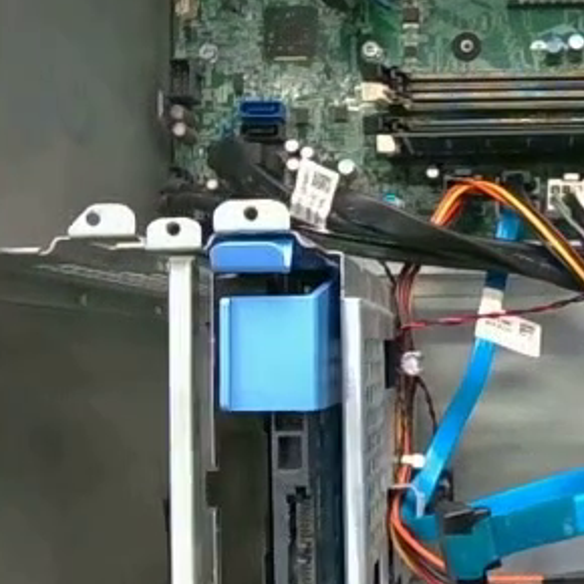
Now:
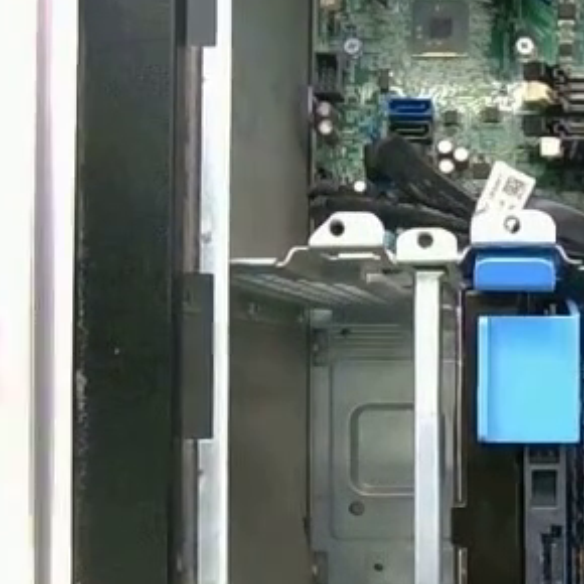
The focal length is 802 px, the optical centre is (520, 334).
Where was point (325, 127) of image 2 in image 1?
[179, 129]
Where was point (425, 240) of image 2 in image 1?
[174, 229]
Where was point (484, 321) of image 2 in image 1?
[225, 301]
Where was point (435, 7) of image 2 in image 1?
[287, 13]
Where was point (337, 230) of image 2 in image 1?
[93, 221]
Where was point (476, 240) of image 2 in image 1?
[219, 228]
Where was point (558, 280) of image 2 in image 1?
[295, 263]
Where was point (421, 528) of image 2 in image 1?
[177, 490]
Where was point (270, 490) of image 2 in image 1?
[115, 469]
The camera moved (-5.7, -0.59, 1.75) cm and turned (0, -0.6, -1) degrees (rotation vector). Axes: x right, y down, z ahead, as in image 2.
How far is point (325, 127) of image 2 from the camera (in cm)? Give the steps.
Same point in image 1: (179, 129)
Lens distortion: small
With the camera's turn undone = (179, 129) rotated by (0, 0.6, 1) degrees = (192, 124)
Parallax in x = 192 - 325 = -133 px
Pixels from centre = 192 - 520 = -328 px
Depth = (focal length · move right - pixels from centre · move ahead) / parallax = (802 · (-5.7) - (-328) · 1.75) / (-133) = (-4571.4 - (-574)) / (-133) = -3997.4 / (-133) = 30.1 cm
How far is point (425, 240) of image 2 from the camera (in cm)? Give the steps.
Same point in image 1: (174, 229)
Lens distortion: small
With the camera's turn undone = (174, 229) rotated by (0, 0.6, 1) degrees = (186, 224)
Parallax in x = 186 - 425 = -239 px
Pixels from centre = 186 - 520 = -334 px
Depth = (focal length · move right - pixels from centre · move ahead) / parallax = (802 · (-5.7) - (-334) · 1.75) / (-239) = (-4571.4 - (-584.5)) / (-239) = -3986.9 / (-239) = 16.7 cm
